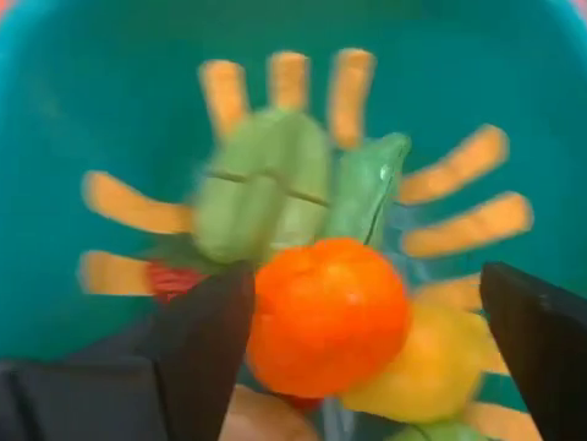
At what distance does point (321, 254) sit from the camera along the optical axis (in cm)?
11.9

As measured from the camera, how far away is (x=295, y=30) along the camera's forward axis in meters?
0.14

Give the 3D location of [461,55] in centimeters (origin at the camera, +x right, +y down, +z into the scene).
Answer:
(6.0, -5.8, 13.6)

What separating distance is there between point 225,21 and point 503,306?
0.12m

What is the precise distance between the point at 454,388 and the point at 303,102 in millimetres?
127

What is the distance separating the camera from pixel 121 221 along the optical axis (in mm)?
143

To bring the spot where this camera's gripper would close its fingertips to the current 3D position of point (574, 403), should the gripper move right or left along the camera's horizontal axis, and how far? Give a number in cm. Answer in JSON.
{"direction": "right", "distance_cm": 3.3}

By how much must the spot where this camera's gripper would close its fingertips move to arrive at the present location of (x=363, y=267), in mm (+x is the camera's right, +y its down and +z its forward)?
(2, -4, 7)

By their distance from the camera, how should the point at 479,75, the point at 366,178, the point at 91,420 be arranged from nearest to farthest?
the point at 91,420 → the point at 479,75 → the point at 366,178

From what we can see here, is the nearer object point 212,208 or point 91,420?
point 91,420

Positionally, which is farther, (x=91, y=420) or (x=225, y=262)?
(x=225, y=262)

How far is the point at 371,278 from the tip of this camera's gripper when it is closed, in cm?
0.7

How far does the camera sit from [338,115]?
0.18 metres

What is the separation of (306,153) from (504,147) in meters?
0.07

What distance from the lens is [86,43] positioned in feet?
0.37

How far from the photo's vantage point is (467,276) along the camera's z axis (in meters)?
0.18

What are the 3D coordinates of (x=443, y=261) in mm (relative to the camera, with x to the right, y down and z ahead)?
(71, 19, 185)

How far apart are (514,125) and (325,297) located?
3.45 inches

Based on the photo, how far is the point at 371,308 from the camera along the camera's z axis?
110mm

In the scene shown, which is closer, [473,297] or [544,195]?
[544,195]

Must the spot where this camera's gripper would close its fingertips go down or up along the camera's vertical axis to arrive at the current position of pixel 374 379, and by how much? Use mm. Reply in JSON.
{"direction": "down", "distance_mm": 35}

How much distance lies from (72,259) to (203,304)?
0.06 m

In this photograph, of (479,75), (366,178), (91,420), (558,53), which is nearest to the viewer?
(91,420)

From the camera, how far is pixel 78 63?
0.372ft

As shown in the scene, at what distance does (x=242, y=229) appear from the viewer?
0.15 metres

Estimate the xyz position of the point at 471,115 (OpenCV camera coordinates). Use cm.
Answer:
(6.8, -4.0, 14.7)
